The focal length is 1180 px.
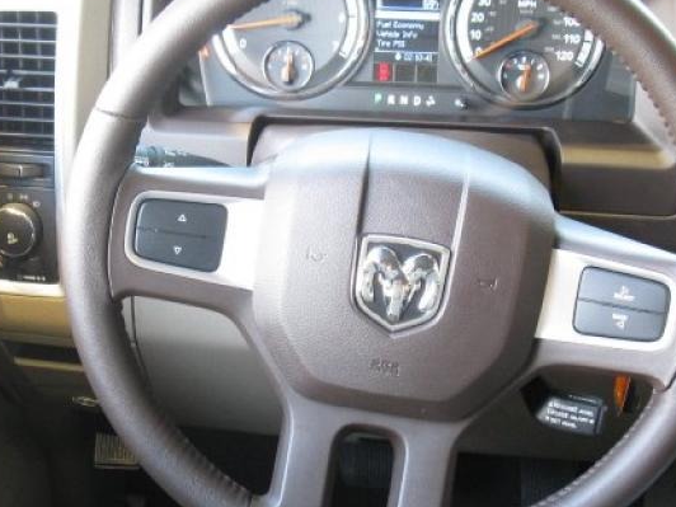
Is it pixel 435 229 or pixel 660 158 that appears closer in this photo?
pixel 435 229

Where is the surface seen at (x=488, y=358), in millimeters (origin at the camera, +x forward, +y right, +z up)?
(990, 125, -88)

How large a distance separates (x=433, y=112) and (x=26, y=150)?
452 millimetres

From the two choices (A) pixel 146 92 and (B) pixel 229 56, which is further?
(B) pixel 229 56

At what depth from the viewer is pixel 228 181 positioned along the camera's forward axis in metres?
1.03

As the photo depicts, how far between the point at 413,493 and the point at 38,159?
1.91 feet

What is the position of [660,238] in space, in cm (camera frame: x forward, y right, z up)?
(128, 34, 2)

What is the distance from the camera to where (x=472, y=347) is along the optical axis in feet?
3.23

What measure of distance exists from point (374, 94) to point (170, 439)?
1.56 ft

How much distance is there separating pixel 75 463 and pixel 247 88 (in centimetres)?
72

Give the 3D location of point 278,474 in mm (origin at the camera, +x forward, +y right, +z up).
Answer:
(1025, -52, -193)

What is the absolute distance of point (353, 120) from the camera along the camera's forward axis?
4.19 feet

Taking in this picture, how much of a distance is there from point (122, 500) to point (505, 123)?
1.01 m

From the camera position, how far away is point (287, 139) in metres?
1.26

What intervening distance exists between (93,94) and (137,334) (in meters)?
0.29

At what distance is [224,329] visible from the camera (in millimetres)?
1332

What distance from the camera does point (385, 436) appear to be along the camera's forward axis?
1.05 m

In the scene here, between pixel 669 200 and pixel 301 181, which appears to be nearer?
pixel 301 181

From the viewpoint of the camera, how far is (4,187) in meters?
1.31

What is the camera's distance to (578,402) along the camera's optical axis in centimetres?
109

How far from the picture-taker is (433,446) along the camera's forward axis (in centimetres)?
102
